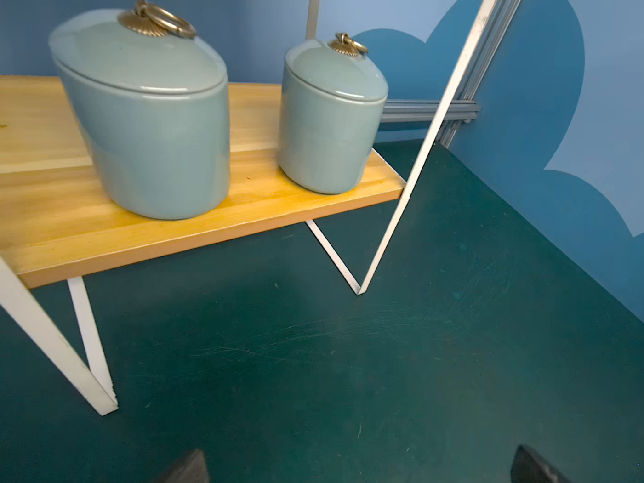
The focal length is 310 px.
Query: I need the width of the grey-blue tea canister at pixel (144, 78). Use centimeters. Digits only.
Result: 8
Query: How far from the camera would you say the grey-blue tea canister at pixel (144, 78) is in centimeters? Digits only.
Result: 14
